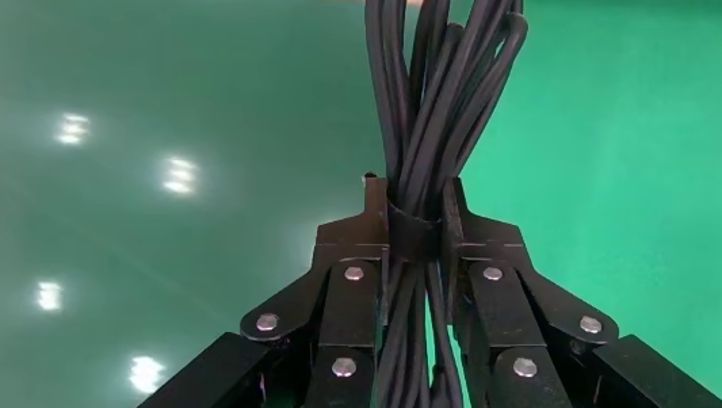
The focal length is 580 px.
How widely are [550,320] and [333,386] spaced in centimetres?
4.4

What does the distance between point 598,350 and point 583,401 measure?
11 mm

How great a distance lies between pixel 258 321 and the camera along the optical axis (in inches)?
4.19

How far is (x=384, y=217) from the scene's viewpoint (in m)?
0.147

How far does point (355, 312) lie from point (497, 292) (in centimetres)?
2.8

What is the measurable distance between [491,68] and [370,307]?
74 millimetres

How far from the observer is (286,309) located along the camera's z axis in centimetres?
11.0

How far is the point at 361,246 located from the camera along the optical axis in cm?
13.3

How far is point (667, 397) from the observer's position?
9.0 centimetres

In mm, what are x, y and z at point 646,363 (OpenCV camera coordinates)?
(47, 26, 97)

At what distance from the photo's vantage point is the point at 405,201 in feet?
0.512

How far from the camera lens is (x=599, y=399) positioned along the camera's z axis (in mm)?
101

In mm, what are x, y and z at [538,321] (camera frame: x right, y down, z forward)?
(34, 22, 111)

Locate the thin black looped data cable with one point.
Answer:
(447, 57)

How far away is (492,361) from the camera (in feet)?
0.321
